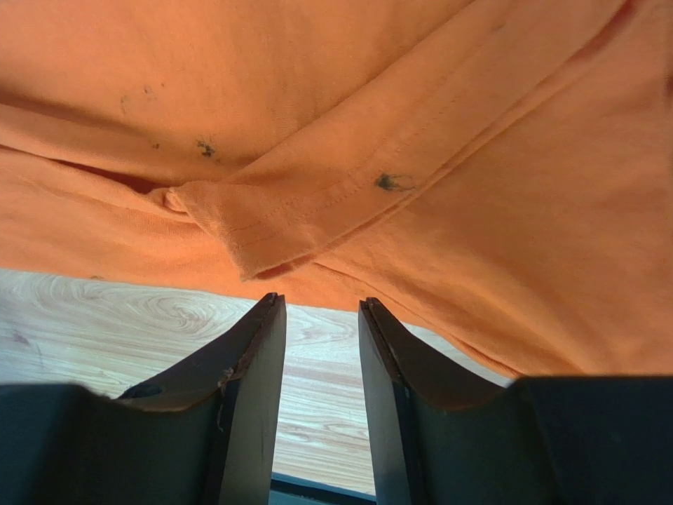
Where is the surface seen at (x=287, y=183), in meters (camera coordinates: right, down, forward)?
(-0.022, -0.031, 0.200)

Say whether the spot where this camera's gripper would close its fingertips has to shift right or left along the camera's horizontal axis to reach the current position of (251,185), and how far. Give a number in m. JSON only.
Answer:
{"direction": "left", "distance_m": 0.033}

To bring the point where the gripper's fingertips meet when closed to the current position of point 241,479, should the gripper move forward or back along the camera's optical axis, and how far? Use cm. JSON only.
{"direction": "back", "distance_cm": 7.7}

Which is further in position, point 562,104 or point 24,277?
point 24,277

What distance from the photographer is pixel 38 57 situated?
0.209 m

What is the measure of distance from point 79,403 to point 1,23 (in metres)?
0.250

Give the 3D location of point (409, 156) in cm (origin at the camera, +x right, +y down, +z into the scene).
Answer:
(2.8, -3.7, 17.5)

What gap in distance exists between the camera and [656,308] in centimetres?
17.5

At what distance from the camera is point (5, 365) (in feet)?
1.362

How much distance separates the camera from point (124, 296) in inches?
11.64

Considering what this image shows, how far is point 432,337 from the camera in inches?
9.13

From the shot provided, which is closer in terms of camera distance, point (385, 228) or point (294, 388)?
point (385, 228)

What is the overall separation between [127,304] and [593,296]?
0.270 m

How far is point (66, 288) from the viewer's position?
313 mm

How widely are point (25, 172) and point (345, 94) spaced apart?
198mm

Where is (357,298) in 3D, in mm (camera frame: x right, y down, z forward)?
(10, 23, 226)

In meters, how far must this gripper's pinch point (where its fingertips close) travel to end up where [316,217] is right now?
0.059

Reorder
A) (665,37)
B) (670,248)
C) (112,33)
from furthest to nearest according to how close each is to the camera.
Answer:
(112,33) → (670,248) → (665,37)

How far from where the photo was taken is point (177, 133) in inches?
8.24

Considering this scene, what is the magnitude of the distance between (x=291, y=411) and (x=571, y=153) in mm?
235

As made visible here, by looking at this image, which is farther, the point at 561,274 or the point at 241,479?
the point at 561,274

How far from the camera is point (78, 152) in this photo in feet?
0.736

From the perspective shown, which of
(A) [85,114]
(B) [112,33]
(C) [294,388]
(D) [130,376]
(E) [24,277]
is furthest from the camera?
(D) [130,376]

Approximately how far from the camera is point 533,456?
32 millimetres

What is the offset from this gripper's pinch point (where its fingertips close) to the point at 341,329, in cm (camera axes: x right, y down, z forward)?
(0.9, 2.6, 10.1)

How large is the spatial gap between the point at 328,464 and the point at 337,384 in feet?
0.307

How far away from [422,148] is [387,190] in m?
0.022
